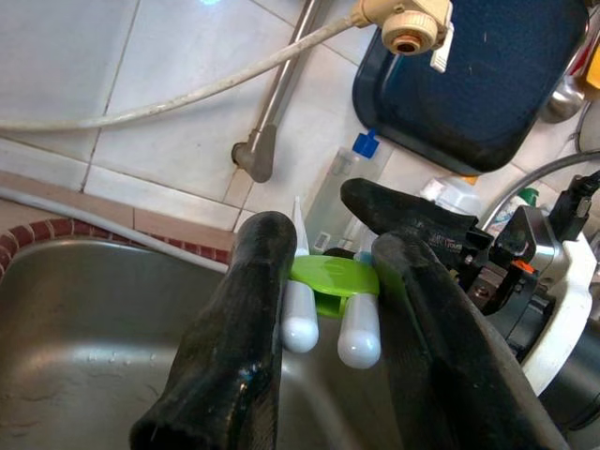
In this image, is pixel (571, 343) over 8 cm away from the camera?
Yes
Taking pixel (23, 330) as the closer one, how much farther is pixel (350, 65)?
16.6 cm
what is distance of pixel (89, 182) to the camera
43.5 cm
